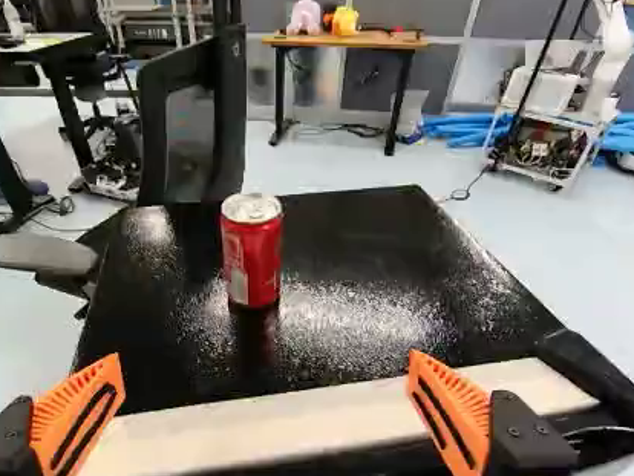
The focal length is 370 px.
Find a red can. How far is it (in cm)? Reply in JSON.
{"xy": [251, 260], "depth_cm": 33.4}
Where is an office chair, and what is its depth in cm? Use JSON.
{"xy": [192, 121], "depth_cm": 64.4}
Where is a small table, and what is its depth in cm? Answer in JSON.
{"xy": [349, 42], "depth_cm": 225.6}
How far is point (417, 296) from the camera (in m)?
0.390
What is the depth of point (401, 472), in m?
0.266
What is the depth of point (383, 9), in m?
2.492
